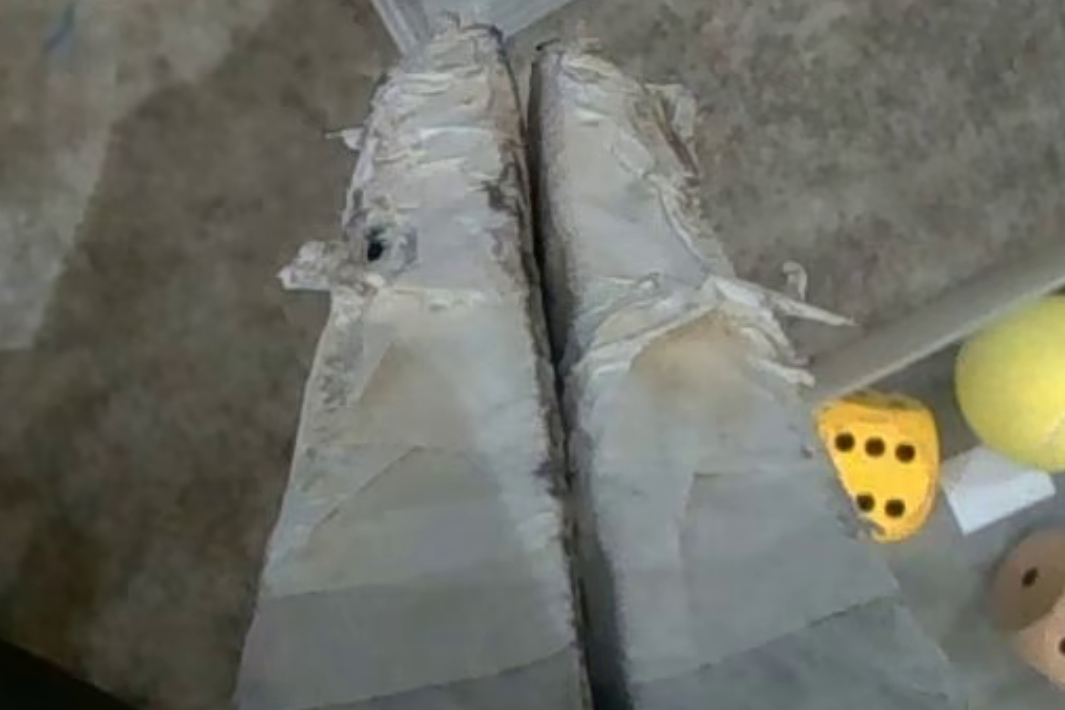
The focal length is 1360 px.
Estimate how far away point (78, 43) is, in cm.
57.8
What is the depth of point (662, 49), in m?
0.560
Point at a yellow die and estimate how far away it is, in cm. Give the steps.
Pixel: (876, 427)
Opposite edges: (861, 394), (922, 523)
Size in the image = √((922 - 861)² + (523 - 394)²) = 143 px
Actual size ≈ 5.3 cm
Depth = focal length × actual size / size in the image = 1360 × 5.3 / 143 = 50.4 cm
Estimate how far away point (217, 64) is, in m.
0.574
